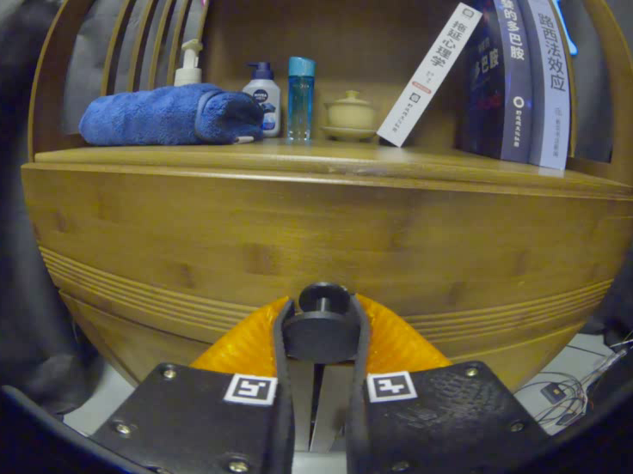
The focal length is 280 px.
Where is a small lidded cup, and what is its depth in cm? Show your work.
Position in the image: (351, 114)
Edges: (326, 115), (373, 115)
Apparent size = 373 - 326 = 47 px
Physical size ~ 6.4 cm
Depth = focal length * physical size / apparent size = 280 * 6.4 / 47 = 38.1 cm
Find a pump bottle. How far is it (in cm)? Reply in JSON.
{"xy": [188, 65], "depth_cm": 35.9}
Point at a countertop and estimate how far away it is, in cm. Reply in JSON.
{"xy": [318, 158], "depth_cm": 14.8}
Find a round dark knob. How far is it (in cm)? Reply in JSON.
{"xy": [321, 323], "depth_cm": 11.4}
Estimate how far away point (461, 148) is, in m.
0.39
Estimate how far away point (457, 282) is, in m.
0.15
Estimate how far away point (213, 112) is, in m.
0.20
